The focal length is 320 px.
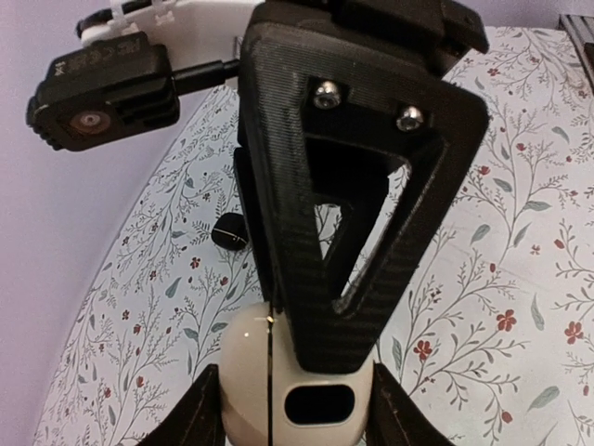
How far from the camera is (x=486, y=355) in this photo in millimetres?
202

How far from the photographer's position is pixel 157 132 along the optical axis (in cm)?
58.9

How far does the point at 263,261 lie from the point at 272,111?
0.064 metres

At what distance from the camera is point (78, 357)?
1.313 feet

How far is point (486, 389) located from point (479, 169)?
0.211m

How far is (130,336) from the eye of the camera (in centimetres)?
37.3

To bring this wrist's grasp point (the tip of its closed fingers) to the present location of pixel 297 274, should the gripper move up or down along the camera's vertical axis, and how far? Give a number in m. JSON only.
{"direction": "up", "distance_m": 0.040}

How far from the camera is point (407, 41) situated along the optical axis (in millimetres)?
68

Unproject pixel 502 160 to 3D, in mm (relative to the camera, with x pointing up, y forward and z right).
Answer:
(61, 279, 218)

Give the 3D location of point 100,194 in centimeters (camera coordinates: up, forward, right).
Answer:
(4.4, 50.6, -35.4)

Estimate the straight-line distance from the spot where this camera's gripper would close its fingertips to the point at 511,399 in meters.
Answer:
0.202

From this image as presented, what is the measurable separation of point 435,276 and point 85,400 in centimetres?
49.5

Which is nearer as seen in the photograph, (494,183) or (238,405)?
(238,405)

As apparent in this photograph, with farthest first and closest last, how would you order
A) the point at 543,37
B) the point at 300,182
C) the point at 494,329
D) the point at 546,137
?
1. the point at 543,37
2. the point at 546,137
3. the point at 494,329
4. the point at 300,182

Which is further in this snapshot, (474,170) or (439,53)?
(474,170)

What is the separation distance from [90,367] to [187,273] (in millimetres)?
233

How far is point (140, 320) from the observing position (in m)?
0.381

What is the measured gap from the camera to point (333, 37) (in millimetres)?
62

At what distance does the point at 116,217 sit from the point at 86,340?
235 mm

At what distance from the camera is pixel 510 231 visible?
0.794ft

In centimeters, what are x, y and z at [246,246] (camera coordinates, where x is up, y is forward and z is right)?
(-3.3, 36.7, -5.6)

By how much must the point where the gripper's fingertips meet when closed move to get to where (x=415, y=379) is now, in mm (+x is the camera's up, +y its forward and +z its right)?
(-76, 125, 96)

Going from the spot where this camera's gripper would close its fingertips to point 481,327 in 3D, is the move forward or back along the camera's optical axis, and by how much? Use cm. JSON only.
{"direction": "forward", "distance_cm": 12.2}

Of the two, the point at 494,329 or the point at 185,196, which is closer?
the point at 494,329

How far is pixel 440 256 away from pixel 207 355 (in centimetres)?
25.5

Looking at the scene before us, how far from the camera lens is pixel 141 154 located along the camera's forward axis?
0.568m

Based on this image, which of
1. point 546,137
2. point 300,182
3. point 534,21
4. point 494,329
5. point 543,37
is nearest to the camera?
point 300,182
